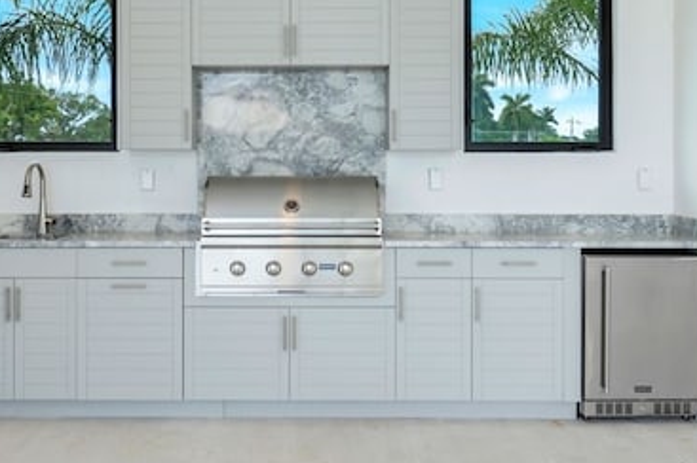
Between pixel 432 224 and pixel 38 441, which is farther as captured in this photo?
pixel 432 224

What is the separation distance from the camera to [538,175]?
15.7 ft

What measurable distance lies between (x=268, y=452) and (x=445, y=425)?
866 millimetres

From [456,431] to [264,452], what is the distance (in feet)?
2.88

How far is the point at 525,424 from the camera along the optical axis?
14.2ft

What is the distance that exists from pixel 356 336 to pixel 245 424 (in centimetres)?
63

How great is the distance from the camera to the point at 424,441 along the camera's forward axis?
4029 millimetres

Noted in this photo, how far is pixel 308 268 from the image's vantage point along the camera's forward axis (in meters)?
4.26

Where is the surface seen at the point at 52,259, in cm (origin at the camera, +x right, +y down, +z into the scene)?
(-135, 13, 420)

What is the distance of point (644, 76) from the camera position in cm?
478

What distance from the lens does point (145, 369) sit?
4.24 m

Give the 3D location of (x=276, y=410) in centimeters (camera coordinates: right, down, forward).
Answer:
(-33, 82, 434)

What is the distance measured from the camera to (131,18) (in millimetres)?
4381

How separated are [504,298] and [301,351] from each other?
0.95m

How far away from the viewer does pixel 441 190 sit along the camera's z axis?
477cm

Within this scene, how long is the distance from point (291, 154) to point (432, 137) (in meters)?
0.73

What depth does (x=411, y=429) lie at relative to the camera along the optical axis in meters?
4.19

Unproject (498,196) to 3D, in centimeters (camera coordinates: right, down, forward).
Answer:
(76, -18, 479)

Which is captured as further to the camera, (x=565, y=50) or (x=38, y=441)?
(x=565, y=50)

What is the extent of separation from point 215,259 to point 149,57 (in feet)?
3.39
